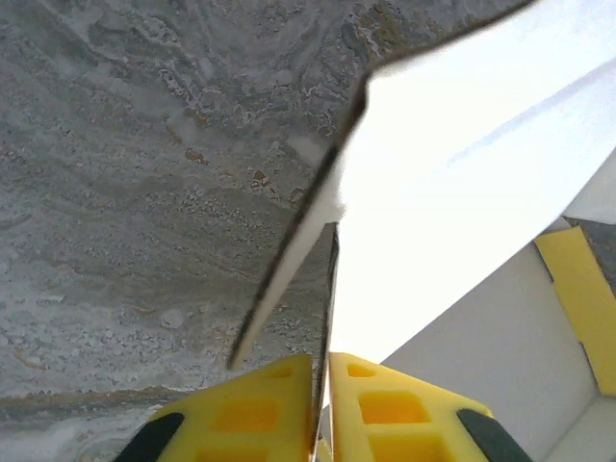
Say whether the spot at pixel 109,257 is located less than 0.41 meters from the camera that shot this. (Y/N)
Y

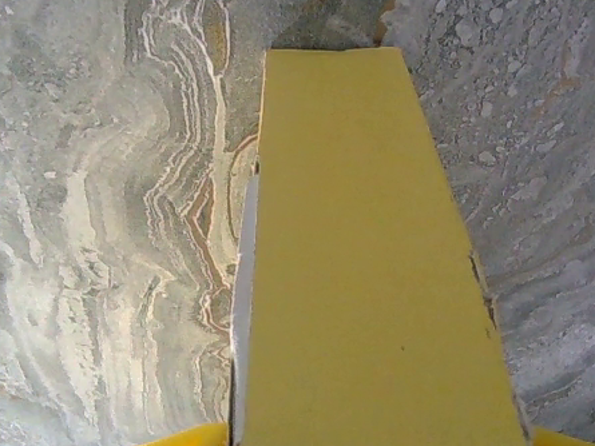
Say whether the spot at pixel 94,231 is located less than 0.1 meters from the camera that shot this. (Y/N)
N

